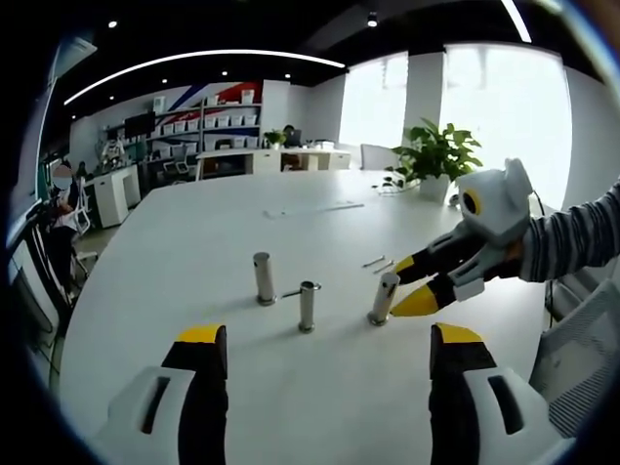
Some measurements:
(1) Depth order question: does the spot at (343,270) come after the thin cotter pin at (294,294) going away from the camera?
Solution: Yes
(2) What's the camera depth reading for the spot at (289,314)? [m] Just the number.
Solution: 0.232
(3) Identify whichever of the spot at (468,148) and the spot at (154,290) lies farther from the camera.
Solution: spot at (468,148)
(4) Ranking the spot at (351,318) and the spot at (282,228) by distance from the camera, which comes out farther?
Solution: spot at (282,228)
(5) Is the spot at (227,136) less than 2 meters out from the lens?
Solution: No
